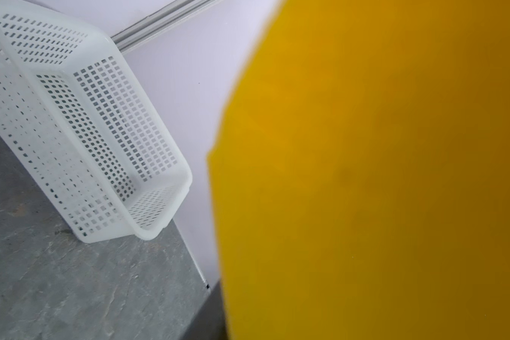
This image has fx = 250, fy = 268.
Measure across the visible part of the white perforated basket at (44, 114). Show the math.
Actual size: about 24.8 cm
Edges: (16, 155), (129, 68)
Size in the image = sqrt((129 - 16)^2 + (155 - 68)^2) = 143 px
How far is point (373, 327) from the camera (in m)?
0.068
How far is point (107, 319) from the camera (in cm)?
36.3
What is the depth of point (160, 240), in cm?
55.0
